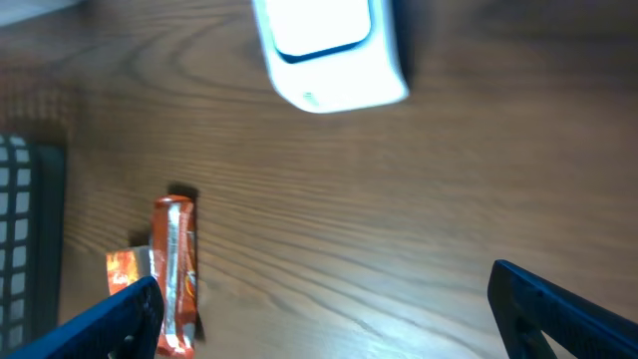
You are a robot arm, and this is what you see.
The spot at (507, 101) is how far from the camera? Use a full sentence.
Seen from the camera, the spot at (507, 101) lies at a depth of 22.4 centimeters.

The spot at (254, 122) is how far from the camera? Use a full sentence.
Seen from the camera, the spot at (254, 122) lies at a depth of 31.9 centimeters.

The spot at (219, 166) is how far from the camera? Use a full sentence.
Seen from the camera, the spot at (219, 166) lies at a depth of 34.0 centimeters.

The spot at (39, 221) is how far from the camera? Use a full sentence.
Seen from the camera, the spot at (39, 221) lies at a depth of 44.1 centimeters.

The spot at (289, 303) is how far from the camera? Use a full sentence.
Seen from the camera, the spot at (289, 303) lies at a depth of 30.1 centimeters.

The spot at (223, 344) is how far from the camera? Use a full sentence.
Seen from the camera, the spot at (223, 344) lies at a depth of 33.7 centimeters.

